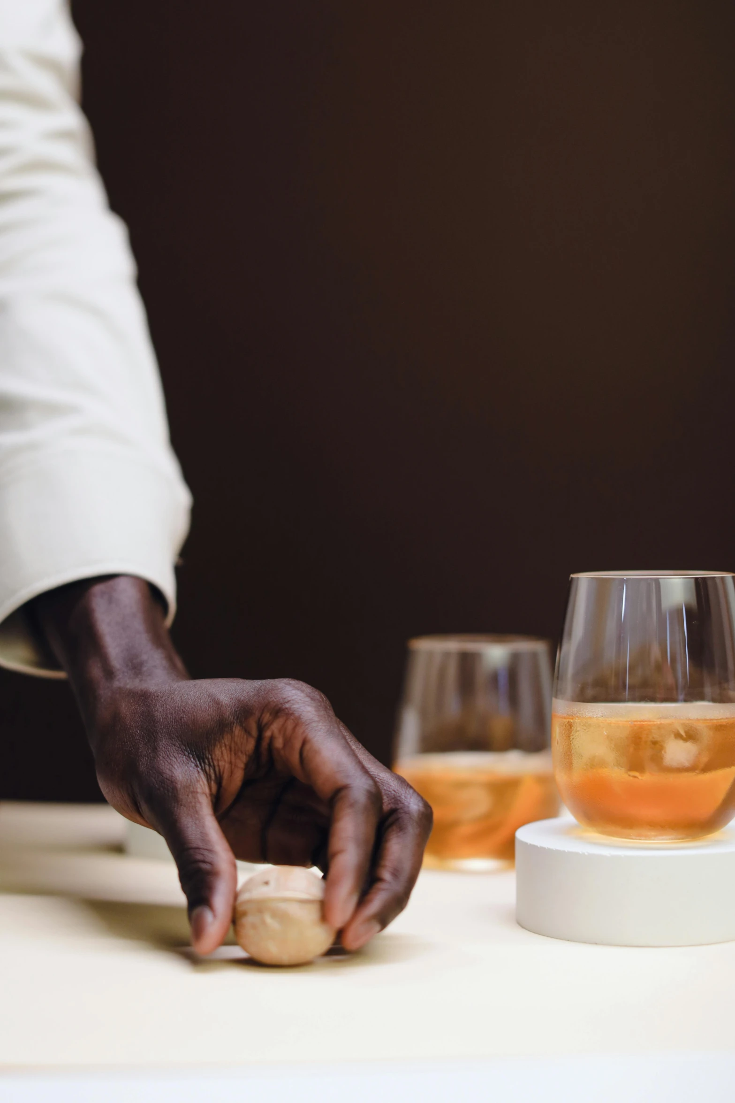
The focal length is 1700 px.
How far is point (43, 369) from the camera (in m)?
0.800
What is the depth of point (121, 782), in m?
0.656
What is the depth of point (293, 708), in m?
0.634
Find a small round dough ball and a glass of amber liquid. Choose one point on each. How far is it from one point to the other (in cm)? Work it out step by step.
Small round dough ball: pixel (282, 917), depth: about 59.5 cm
Glass of amber liquid: pixel (477, 741), depth: about 83.7 cm
Offset across the image: about 9.1 cm
Depth offset = 83.7 - 59.5 = 24.2 cm
Total distance = sqrt(offset across the image^2 + depth offset^2) = sqrt(9.1^2 + 24.2^2) = 25.9 cm
